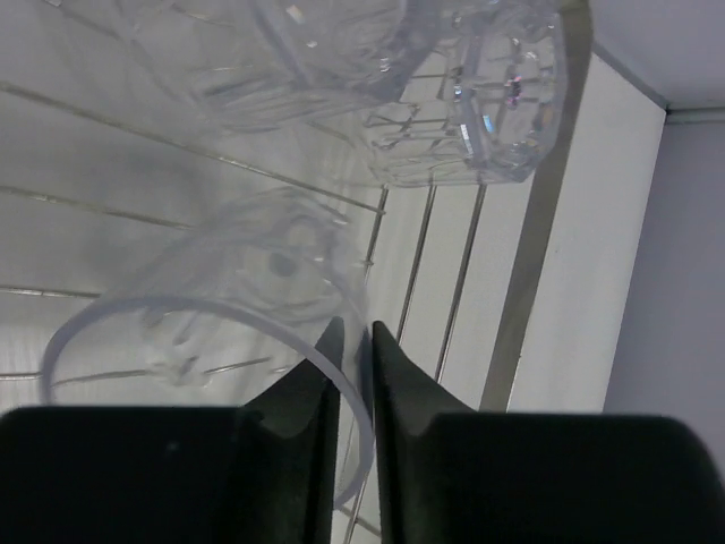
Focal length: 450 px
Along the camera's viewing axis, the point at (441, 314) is 350 mm out.
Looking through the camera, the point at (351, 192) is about 262 mm away.
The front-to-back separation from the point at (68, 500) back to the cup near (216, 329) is 179 mm.
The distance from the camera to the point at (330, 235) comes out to 250 mm.
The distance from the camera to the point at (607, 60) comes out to 476 mm.
